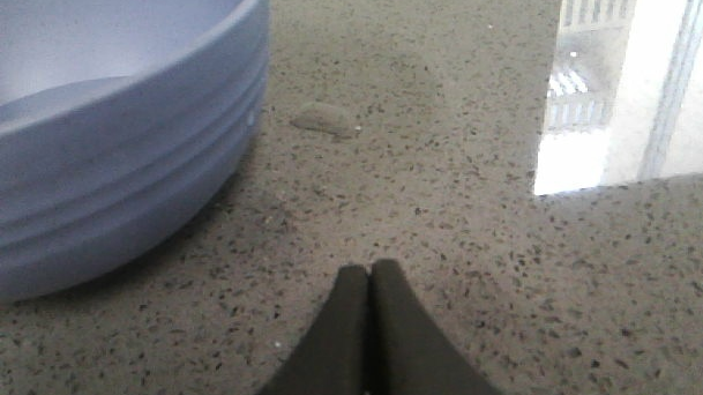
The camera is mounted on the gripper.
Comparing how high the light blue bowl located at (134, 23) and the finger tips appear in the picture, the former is higher.
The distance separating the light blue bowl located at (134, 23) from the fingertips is 16.0 cm.
